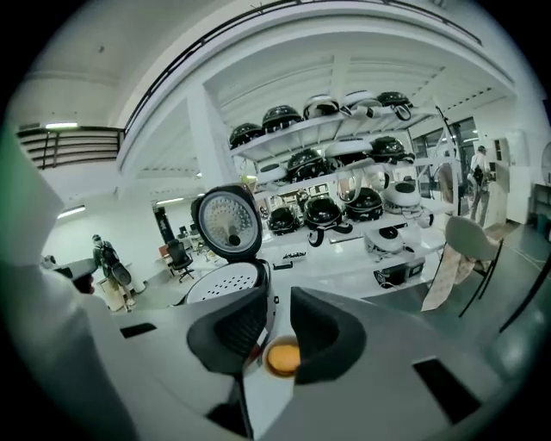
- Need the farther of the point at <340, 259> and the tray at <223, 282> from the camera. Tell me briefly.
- Farther: the point at <340, 259>
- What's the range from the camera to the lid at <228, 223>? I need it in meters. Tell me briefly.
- Roughly 0.455 m.
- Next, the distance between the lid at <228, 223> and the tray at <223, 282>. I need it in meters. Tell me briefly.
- Estimated: 0.203 m.
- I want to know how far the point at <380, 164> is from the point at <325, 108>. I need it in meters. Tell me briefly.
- Just about 0.552 m.
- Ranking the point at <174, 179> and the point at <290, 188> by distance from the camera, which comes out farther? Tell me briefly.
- It's the point at <174, 179>.
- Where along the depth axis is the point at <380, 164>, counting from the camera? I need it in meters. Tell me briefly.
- That's 0.745 m.
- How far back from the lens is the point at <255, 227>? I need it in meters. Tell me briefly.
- Approximately 0.440 m.
